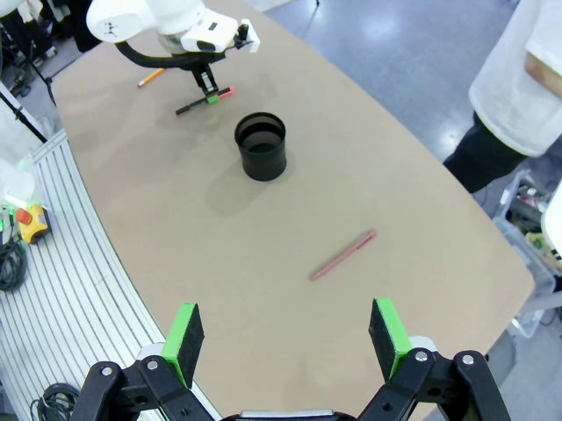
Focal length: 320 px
Out of the spot at (x=306, y=296) and the spot at (x=84, y=249), closest to the camera is the spot at (x=306, y=296).
From where the picture was taken, the spot at (x=483, y=19) is about 215.1 centimetres away.
The spot at (x=526, y=310) is at a depth of 126.8 centimetres.
From where the picture was taken, the spot at (x=120, y=68) is about 70.2 centimetres away.
For the spot at (x=541, y=328) versus the spot at (x=280, y=171), closer to the camera is the spot at (x=280, y=171).
